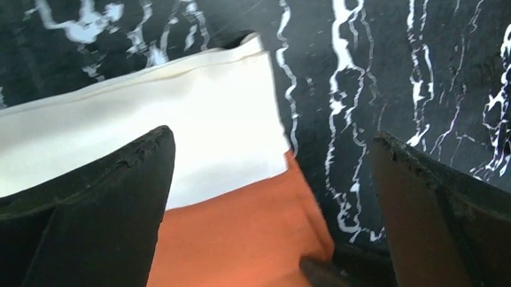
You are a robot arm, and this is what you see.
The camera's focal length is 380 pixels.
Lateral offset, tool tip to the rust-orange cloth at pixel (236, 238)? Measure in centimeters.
2.3 centimeters to the left

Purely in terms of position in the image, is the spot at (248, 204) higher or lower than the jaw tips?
lower

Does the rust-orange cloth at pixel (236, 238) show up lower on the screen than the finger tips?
yes

